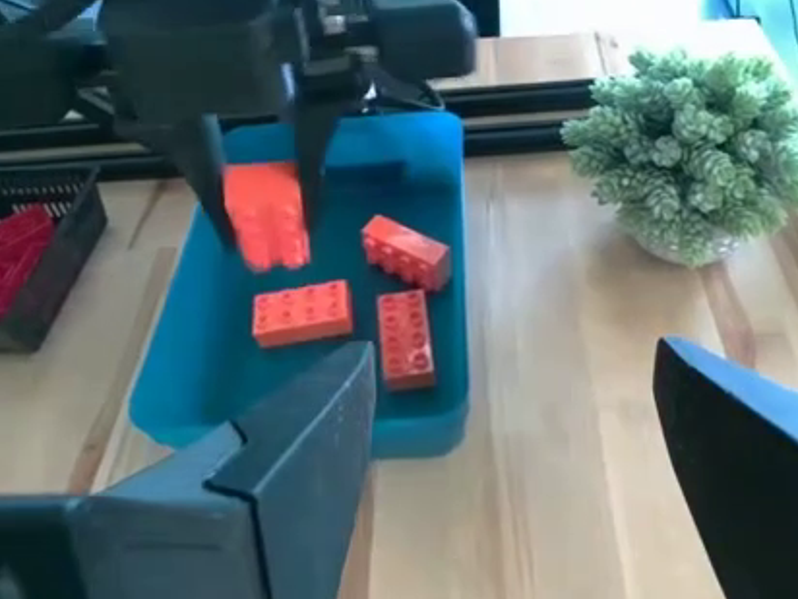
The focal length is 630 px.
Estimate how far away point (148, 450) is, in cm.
39.5
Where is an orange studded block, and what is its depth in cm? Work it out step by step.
Position in the image: (301, 315)
Edges: (252, 323), (349, 306)
Size in the image = √((349 − 252)² + (323 − 306)²) = 98 px
Actual size ≈ 6.6 cm
Depth = focal length × actual size ÷ size in the image = 630 × 6.6 ÷ 98 = 42.4 cm
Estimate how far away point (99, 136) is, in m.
0.584
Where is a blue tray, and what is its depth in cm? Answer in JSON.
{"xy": [396, 152], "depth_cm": 51.6}
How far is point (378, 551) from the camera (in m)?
0.348
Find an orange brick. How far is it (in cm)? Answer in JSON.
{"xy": [407, 373], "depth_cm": 39.4}
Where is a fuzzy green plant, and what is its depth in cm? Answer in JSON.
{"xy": [692, 150], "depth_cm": 36.7}
